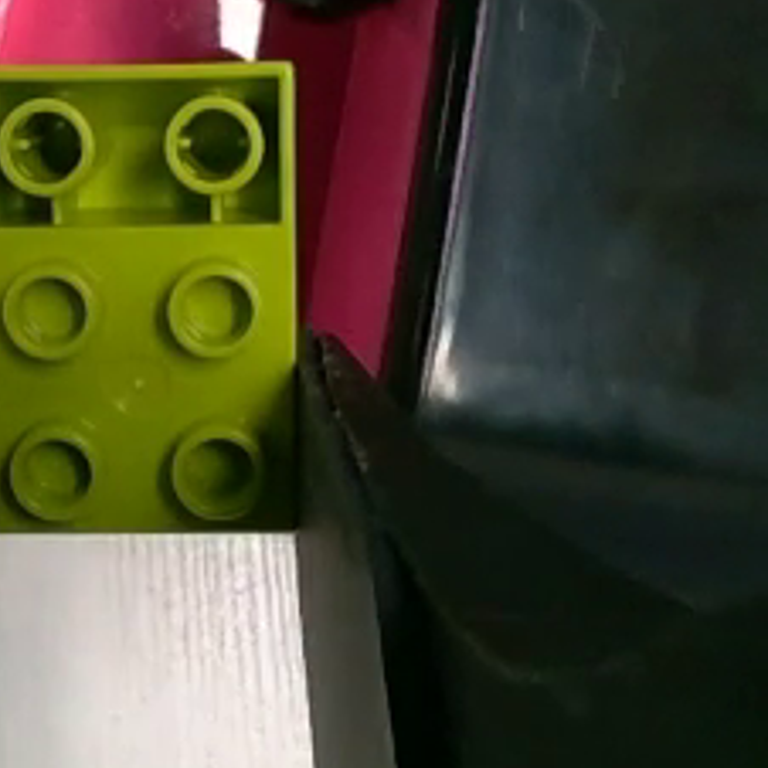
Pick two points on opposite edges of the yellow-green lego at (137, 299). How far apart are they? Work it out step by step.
True size ≈ 4.8 cm
Opposite edges: (134, 69), (142, 531)
Apparent size = √((142 - 134)² + (531 - 69)²) = 462 px
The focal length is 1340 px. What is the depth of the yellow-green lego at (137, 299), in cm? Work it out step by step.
Distance = focal length × true size / apparent size = 1340 × 4.8 / 462 = 13.9 cm
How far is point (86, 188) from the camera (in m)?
0.142
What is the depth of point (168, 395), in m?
0.137
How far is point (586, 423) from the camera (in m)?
0.171
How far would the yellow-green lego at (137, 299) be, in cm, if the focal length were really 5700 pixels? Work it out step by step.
Distance = focal length × true size / apparent size = 5700 × 4.8 / 462 = 59.2 cm
